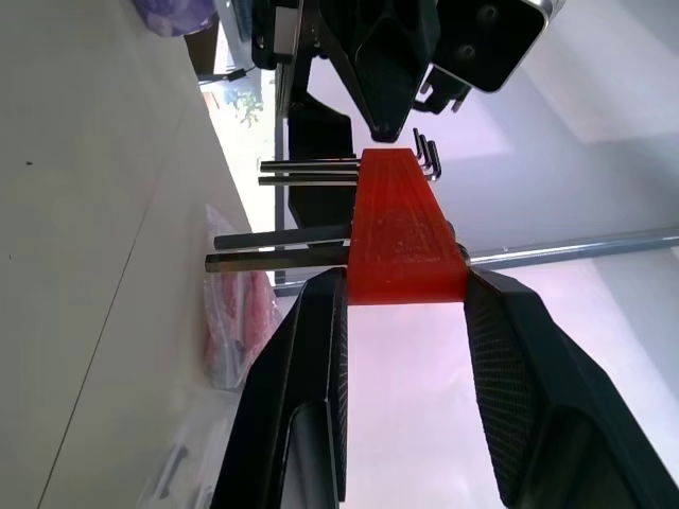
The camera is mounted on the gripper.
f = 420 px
Q: I wonder if pixel x=196, y=404 is further away from the camera than the holder located at x=403, y=227. Write 1 for yes and 0 for no.
A: 1
Q: Estimate how far from the lens pixel x=562, y=354 is. Measure in m.
A: Approx. 0.065 meters.
Q: At what distance from the camera does pixel x=418, y=296 appear? Measure in m.
A: Approx. 0.096 meters.
